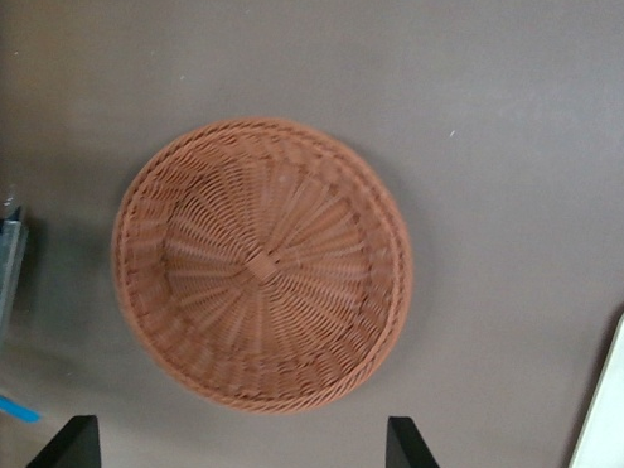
Q: Could you tell me whether the round reddish-brown wicker basket at (261, 247) would fit into a gap 10 cm wide?
A: Nope
Q: camera to the round reddish-brown wicker basket at (261, 247) distance pls
A: The round reddish-brown wicker basket at (261, 247) sits about 49.8 cm away.
